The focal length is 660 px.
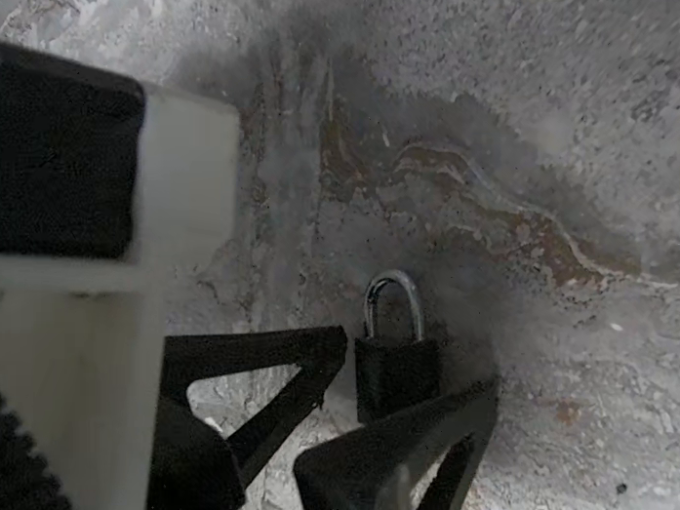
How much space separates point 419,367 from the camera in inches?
8.19

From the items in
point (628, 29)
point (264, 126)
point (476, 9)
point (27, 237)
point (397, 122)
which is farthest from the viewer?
point (264, 126)

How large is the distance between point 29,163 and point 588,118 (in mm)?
133

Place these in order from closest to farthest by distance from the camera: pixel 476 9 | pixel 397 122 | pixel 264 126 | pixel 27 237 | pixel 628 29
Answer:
pixel 27 237 < pixel 628 29 < pixel 476 9 < pixel 397 122 < pixel 264 126

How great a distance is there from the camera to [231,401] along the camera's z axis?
0.304 metres

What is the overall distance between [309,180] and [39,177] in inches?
6.09

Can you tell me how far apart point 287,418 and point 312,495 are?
0.291ft

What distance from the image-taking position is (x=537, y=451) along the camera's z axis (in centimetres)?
18.4

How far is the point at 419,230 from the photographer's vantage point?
0.220 meters

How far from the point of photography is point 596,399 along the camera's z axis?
17.0cm

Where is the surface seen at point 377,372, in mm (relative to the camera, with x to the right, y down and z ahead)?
(13, 37, 215)

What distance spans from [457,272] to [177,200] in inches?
4.19

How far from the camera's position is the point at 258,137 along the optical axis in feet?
0.938

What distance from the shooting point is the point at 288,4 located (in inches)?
10.62

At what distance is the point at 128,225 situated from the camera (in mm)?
121

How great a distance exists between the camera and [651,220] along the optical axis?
0.160 meters

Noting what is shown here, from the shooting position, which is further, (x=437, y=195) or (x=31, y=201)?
(x=437, y=195)

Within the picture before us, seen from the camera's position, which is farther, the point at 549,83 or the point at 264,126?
the point at 264,126

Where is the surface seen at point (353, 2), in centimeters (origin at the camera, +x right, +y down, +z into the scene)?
(0.7, -8.3, 24.3)

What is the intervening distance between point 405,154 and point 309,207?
2.08 inches

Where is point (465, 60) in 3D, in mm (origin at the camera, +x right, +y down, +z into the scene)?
(40, -56, 205)

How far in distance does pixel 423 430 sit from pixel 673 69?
0.344ft
